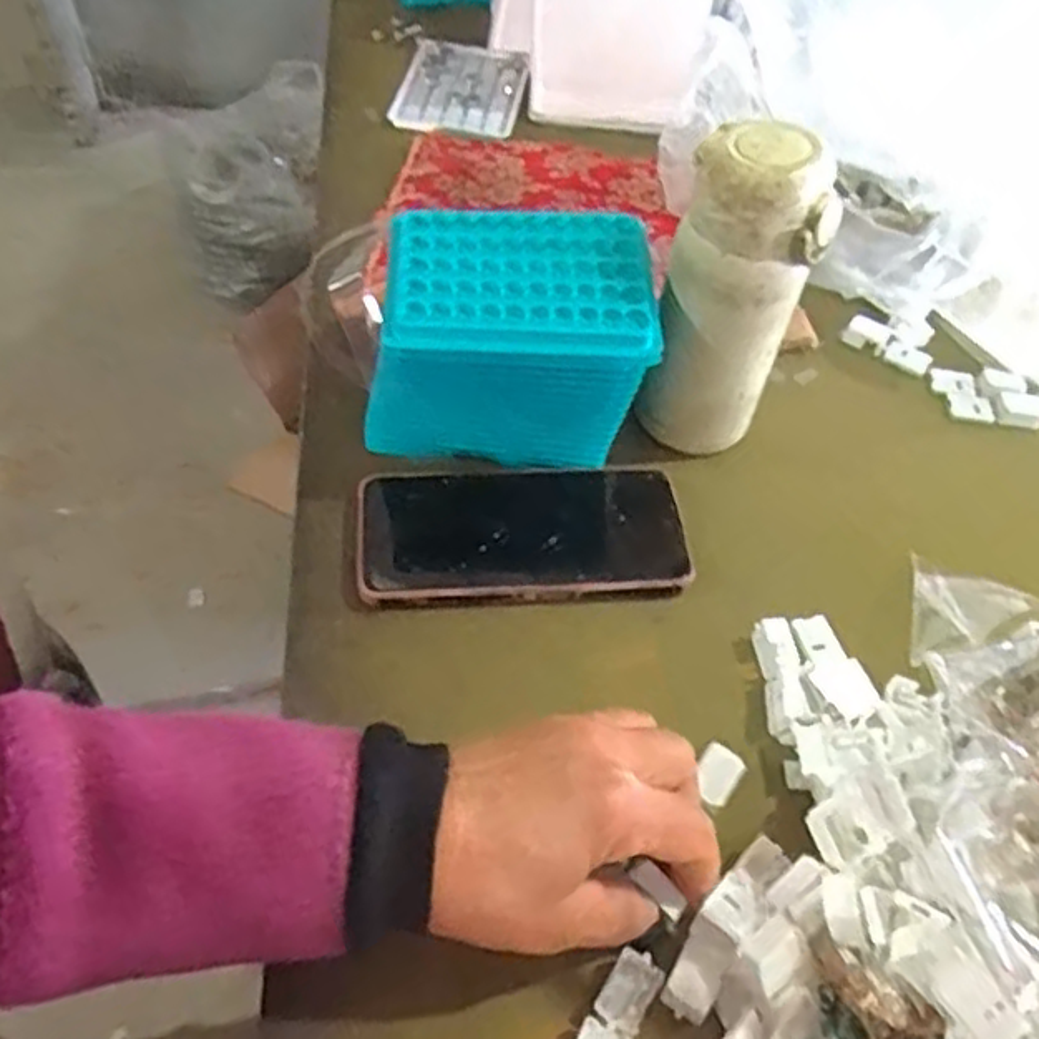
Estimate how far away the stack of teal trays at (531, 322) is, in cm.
49.4
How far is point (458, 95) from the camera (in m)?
0.757
